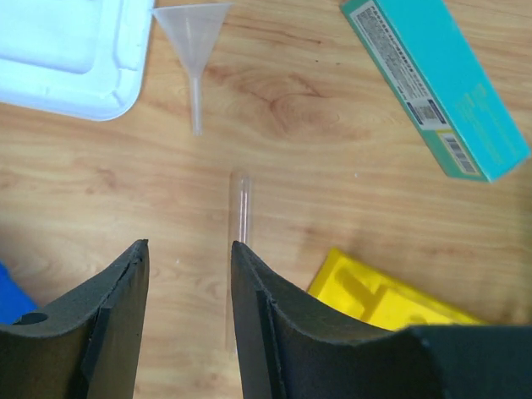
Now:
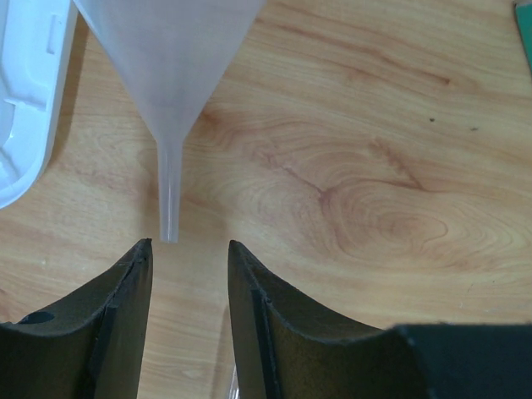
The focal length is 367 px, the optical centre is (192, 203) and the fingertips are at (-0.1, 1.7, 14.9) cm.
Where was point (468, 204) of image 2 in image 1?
[346, 102]
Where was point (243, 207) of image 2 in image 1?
[232, 114]
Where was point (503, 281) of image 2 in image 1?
[376, 143]
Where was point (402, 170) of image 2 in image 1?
[308, 87]
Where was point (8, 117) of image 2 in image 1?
[119, 77]
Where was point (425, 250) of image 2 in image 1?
[330, 129]
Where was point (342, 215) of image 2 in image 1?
[283, 114]
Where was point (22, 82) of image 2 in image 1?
[125, 60]
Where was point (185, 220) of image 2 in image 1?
[205, 123]
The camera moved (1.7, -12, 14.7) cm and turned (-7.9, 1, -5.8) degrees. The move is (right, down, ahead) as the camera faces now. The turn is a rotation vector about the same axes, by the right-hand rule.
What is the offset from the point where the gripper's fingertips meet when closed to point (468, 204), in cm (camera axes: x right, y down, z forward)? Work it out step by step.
Same point in image 1: (346, 102)
Lens distortion: small
Corrected for the turn = (346, 102) rotated by (7.9, -1, 5.8) degrees = (358, 63)
Disparity in y = 63 - 204 = -141 px
Pixels from centre = 63 - 203 = -140 px
Depth = (focal length · move down - pixels from centre · move ahead) / disparity = (367 · (-12) - (-140) · 14.7) / (-141) = (-4404 - (-2058)) / (-141) = -2346 / (-141) = 16.6 cm
Right of the camera = (x - centre x) · depth / focal length = (468 - 192) · 16.6 / 367 = 12.5 cm
Down from the camera = (y - centre y) · depth / focal length = (204 - 203) · 16.6 / 367 = 0.0 cm
Offset = (right, down, depth) - fingertips = (12.5, 0.0, 16.6) - (-0.1, 1.7, 14.9) = (12.6, -1.7, 1.7) cm
Is that point where the fingertips would close? no
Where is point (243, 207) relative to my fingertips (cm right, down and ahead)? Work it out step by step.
Same point in image 1: (232, 114)
Lens distortion: small
Corrected for the turn = (232, 114) rotated by (7.9, -1, 5.8) degrees = (239, 63)
Disparity in y = 63 - 207 = -144 px
Pixels from centre = 63 - 203 = -140 px
Depth = (focal length · move down - pixels from centre · move ahead) / disparity = (367 · (-12) - (-140) · 14.7) / (-144) = (-4404 - (-2058)) / (-144) = -2346 / (-144) = 16.3 cm
Right of the camera = (x - centre x) · depth / focal length = (243 - 192) · 16.3 / 367 = 2.3 cm
Down from the camera = (y - centre y) · depth / focal length = (207 - 203) · 16.3 / 367 = 0.2 cm
Offset = (right, down, depth) - fingertips = (2.3, 0.2, 16.3) - (-0.1, 1.7, 14.9) = (2.4, -1.5, 1.4) cm
Is that point where the fingertips would close? no
